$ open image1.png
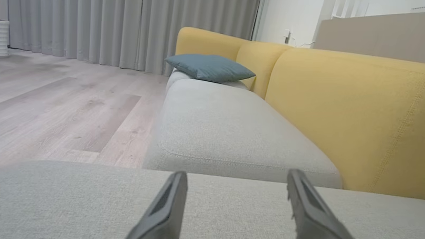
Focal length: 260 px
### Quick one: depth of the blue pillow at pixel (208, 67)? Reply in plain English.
Around 5.7 ft.

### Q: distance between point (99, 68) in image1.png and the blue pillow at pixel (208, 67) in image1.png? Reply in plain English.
That's roughly 6.8 ft.

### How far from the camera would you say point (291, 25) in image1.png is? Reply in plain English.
Point (291, 25) in image1.png sits about 7.6 ft away.

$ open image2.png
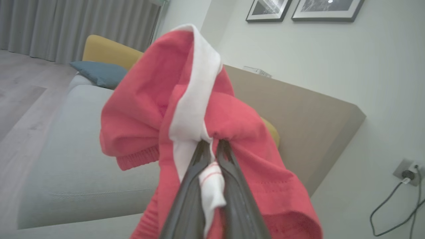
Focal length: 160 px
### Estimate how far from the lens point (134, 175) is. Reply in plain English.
Depth: 1.8 ft.

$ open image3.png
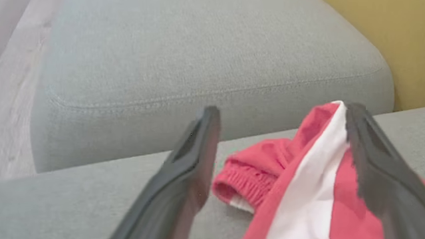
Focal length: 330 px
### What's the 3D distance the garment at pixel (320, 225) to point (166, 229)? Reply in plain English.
About 0.5 ft.

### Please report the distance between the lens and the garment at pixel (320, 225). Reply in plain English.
0.6 ft.

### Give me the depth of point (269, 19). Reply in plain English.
About 1.8 ft from the camera.

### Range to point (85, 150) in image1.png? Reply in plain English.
About 4.1 ft from the camera.

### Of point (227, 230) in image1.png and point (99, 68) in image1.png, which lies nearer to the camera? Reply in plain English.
Point (227, 230) in image1.png is nearer.

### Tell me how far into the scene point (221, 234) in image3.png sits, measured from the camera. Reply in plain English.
Looks like 0.8 ft.

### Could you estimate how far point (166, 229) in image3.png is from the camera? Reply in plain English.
0.2 ft.

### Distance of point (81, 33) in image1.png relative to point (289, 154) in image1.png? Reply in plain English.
Somewhere around 11.6 ft.

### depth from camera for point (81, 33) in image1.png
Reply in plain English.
The depth is 11.5 ft.

